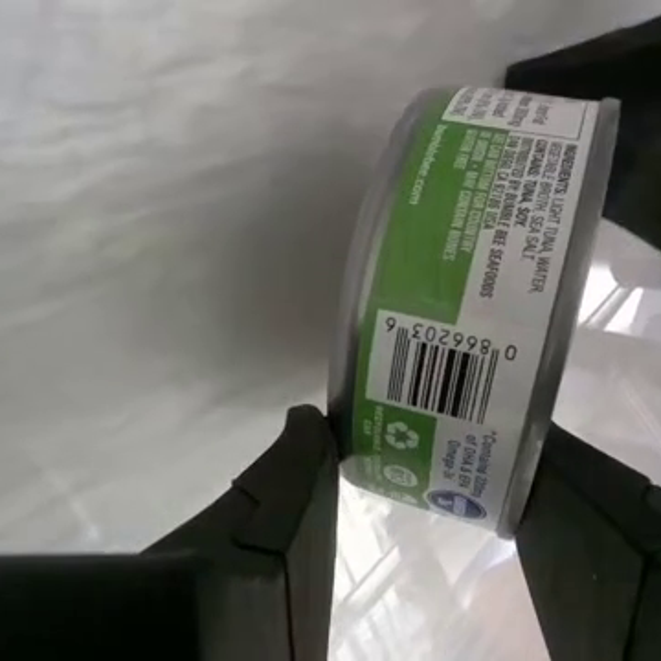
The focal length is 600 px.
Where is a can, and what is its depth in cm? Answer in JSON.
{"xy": [481, 204], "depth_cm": 8.0}
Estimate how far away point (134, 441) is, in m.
0.116
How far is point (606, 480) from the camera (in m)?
0.075
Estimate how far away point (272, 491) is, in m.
0.073
